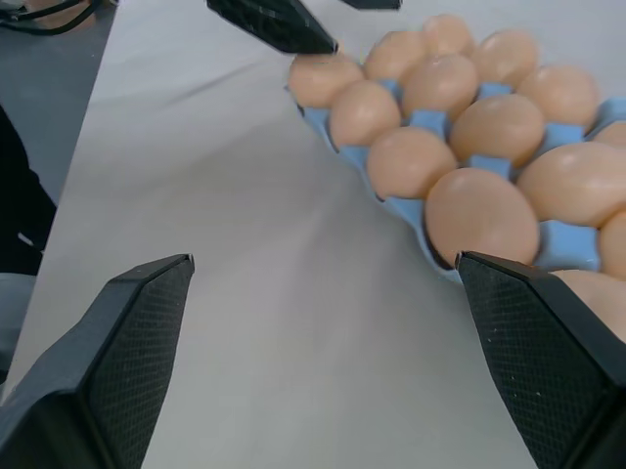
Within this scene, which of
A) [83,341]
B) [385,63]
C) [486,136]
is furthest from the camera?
[385,63]

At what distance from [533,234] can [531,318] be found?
0.274 ft

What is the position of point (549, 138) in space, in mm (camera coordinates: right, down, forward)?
(112, -45, 177)

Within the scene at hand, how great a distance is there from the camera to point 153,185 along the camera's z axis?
9.74 inches

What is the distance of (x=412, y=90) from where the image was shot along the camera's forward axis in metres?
0.213

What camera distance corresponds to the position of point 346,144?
20.8cm

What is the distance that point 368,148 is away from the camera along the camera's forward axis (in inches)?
7.97

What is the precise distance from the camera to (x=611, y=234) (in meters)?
0.139

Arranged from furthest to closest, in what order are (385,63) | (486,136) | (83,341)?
1. (385,63)
2. (486,136)
3. (83,341)

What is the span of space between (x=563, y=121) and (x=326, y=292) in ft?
0.474

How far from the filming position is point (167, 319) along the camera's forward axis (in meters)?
0.083

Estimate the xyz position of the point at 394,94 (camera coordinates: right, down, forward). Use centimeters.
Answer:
(5.2, -8.4, 22.9)

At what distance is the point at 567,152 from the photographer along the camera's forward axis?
0.502 feet

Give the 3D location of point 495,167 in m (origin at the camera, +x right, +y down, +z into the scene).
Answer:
(0.084, -0.030, 0.172)

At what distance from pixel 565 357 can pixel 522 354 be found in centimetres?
1.2

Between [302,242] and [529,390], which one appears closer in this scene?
[529,390]

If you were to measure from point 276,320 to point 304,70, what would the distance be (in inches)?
5.56

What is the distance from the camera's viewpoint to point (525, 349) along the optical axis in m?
0.072

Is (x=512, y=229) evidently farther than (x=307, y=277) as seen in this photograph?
No

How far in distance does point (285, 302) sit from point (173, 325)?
0.102 meters

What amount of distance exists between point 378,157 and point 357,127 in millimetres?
31

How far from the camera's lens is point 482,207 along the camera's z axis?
0.472 ft

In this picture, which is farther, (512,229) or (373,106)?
(373,106)
